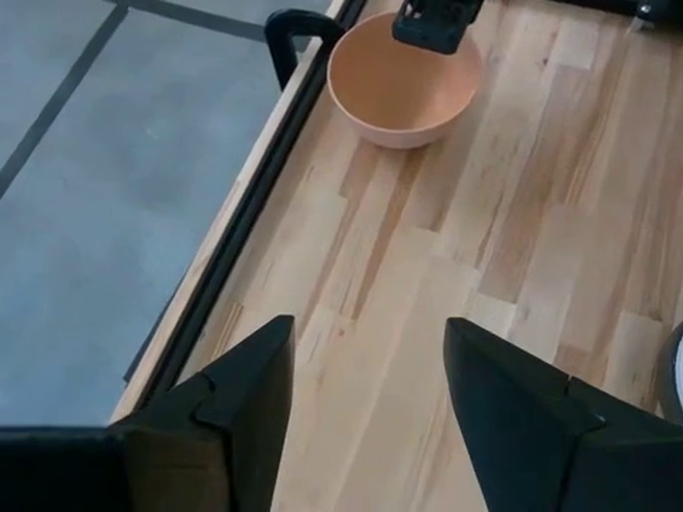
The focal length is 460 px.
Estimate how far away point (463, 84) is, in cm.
47.2
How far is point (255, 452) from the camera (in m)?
0.07
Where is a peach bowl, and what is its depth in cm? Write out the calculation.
Pixel: (404, 87)
Edge pixels: (329, 60), (468, 105)
Size in pixels = √((468 - 329)² + (105 - 60)²) = 146 px
True size ≈ 14.8 cm
Distance from the camera = focal length · true size / size in pixels = 460 · 14.8 / 146 = 46.6 cm
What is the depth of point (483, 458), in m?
0.09
